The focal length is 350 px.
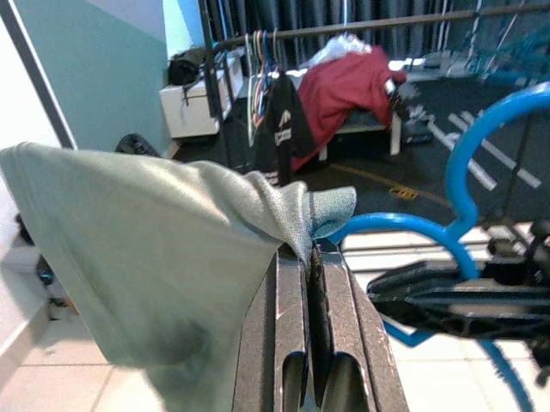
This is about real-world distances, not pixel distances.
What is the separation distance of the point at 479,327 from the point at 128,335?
0.171 m

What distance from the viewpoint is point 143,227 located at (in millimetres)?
146

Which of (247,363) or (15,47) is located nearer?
(247,363)

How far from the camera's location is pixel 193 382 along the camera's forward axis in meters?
0.166

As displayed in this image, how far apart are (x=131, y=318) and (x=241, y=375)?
5.19 inches

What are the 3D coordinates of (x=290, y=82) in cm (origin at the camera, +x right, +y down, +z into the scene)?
(3.0, -32.2, 92.7)

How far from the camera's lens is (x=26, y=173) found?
16.4 cm

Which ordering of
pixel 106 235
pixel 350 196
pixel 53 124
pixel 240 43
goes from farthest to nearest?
pixel 53 124 → pixel 240 43 → pixel 106 235 → pixel 350 196

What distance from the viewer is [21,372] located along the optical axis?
1024mm

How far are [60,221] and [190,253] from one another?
0.077 metres

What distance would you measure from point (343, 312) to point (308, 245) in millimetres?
24

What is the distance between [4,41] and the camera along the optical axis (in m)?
1.067

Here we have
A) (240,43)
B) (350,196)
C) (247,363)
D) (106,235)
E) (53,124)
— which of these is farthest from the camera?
(53,124)

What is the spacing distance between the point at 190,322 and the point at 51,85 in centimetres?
139.7

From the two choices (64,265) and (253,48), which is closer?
(64,265)

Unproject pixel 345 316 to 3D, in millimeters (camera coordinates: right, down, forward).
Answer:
(14, 23, 73)

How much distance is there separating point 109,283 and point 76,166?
0.193 feet

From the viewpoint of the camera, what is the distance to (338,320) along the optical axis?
0.072 m

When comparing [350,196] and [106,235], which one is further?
[106,235]

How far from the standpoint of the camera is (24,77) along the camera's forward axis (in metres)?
1.128

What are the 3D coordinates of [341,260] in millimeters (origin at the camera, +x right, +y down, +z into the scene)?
(16, 14, 89)

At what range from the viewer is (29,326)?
1080 mm

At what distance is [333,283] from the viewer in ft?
0.263
